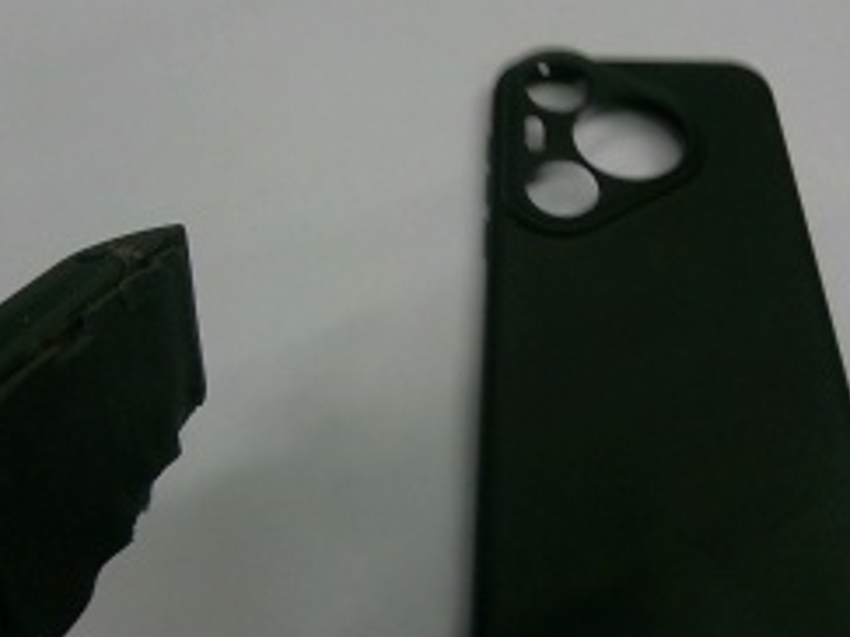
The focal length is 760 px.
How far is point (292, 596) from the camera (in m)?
0.137
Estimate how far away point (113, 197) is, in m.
0.186
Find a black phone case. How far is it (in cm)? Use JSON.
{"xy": [683, 537], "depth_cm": 12.2}
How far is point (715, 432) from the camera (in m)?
0.140
